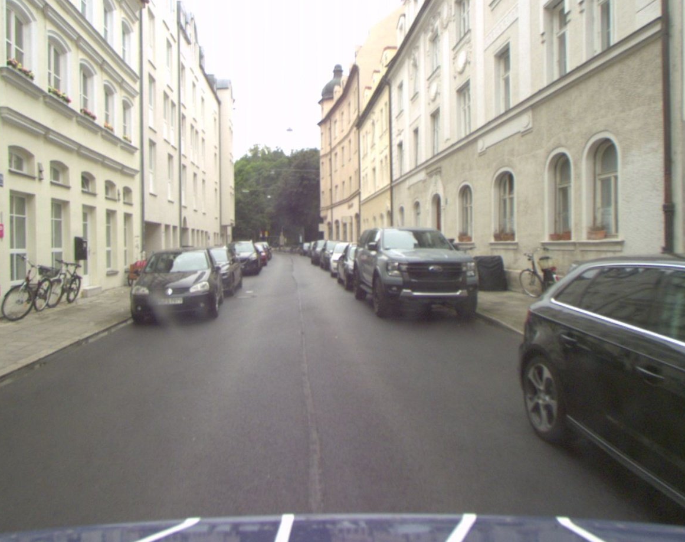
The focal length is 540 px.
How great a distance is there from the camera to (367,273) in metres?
12.6

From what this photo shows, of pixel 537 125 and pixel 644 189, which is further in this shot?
pixel 537 125

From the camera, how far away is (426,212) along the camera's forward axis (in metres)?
24.0

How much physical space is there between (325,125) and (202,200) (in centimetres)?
3506

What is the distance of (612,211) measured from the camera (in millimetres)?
11054

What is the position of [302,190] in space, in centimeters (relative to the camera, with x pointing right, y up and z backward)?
(-589, 1085, -7192)

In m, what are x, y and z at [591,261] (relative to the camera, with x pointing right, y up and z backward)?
(4.78, 0.21, -11.10)

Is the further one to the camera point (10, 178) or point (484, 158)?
point (484, 158)

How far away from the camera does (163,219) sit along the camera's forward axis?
23110 millimetres

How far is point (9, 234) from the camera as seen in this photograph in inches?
426

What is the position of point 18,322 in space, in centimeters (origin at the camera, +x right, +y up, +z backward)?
(-647, -102, -1009)

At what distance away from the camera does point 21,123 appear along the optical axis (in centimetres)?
1026

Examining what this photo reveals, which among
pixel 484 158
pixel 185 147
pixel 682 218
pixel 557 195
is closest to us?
pixel 682 218

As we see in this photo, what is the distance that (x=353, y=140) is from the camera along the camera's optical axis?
1975 inches

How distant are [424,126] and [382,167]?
11.4m

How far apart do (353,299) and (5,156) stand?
29.5ft

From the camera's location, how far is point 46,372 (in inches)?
279

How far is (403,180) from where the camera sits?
28.5 metres

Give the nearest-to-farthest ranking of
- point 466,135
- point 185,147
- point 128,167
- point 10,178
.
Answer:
point 10,178 < point 128,167 < point 466,135 < point 185,147

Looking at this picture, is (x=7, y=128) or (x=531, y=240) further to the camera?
(x=531, y=240)

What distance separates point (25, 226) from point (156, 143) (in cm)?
1162

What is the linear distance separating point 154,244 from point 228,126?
2205 centimetres

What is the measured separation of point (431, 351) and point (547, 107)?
7.46 metres
